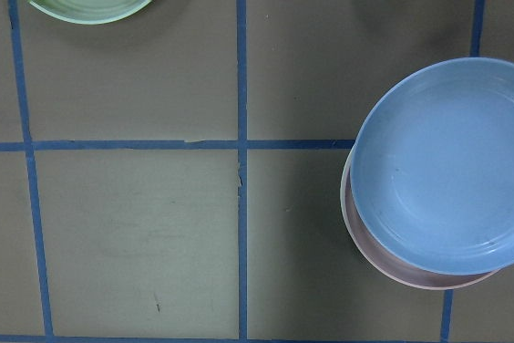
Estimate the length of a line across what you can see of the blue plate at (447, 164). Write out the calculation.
True size: about 20.2 cm
Opposite edges: (446, 61), (446, 273)
Size in the image = 273 - 61 = 212 px
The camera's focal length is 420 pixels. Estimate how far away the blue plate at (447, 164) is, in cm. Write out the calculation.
Distance = focal length * true size / size in the image = 420 * 20.2 / 212 = 40.0 cm
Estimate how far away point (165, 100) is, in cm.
46.3
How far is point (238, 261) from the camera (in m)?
0.497
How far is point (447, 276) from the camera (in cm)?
47.1
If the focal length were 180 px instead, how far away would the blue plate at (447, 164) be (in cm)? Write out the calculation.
Distance = focal length * true size / size in the image = 180 * 20.2 / 212 = 17.2 cm
